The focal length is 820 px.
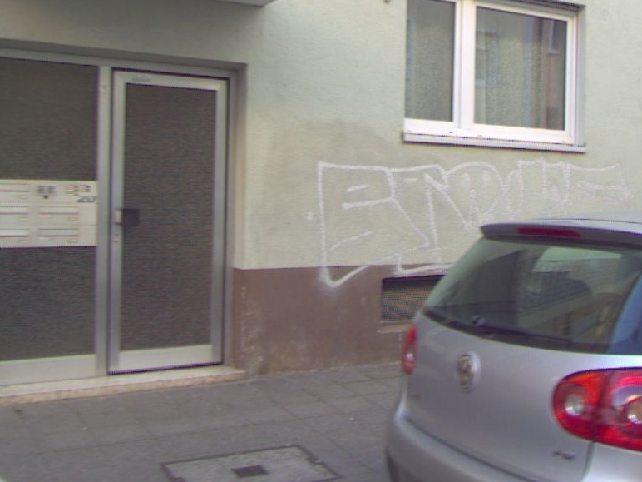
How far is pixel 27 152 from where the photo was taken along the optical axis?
5.42m

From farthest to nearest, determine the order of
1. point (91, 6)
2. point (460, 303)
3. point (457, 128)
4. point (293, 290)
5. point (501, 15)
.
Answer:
point (501, 15)
point (457, 128)
point (293, 290)
point (91, 6)
point (460, 303)

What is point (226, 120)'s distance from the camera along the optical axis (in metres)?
6.00

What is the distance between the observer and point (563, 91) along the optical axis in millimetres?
7482

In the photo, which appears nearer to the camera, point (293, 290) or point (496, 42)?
point (293, 290)

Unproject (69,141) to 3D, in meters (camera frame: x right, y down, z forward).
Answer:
(-1.68, -0.65, 5.53)

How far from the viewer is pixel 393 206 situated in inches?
258

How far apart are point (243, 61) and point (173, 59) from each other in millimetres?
492

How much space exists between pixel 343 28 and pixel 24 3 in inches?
89.9

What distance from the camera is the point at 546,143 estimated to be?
23.7ft

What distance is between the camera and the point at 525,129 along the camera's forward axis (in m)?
7.28

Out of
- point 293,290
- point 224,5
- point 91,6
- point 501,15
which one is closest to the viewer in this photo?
point 91,6

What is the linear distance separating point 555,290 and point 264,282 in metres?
3.35

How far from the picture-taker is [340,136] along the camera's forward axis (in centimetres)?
626

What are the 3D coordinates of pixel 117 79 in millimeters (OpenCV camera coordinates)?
(-1391, -1065, 5637)

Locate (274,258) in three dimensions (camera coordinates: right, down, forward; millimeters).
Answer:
(-339, 121, 6070)

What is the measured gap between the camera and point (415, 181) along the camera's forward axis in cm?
660

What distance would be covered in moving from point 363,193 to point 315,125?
652mm

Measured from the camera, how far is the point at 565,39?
24.5ft

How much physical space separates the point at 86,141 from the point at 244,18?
140 cm

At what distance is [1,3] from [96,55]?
681 millimetres

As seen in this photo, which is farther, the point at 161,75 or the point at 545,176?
the point at 545,176

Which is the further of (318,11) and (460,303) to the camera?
(318,11)
